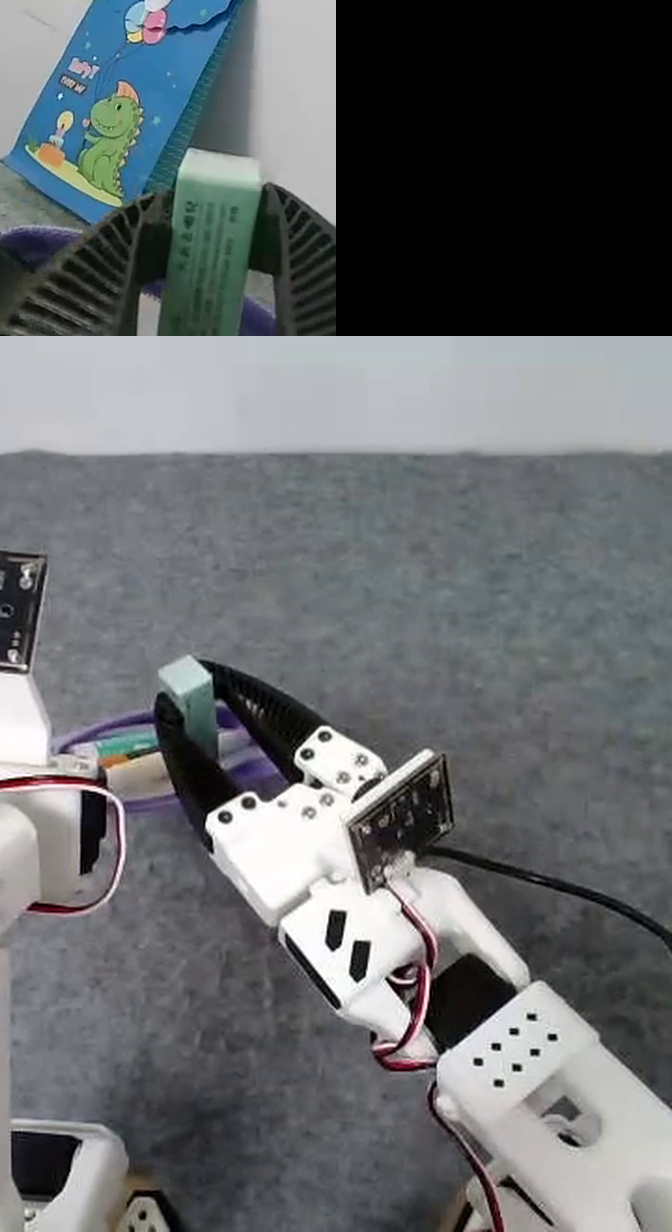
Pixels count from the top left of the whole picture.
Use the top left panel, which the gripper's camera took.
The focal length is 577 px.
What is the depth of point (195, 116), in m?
0.516
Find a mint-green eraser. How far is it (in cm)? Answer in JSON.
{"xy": [204, 282], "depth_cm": 11.6}
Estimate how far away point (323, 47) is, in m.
0.502
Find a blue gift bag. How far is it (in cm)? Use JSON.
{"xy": [135, 103], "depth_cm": 54.0}
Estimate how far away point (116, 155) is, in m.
0.531
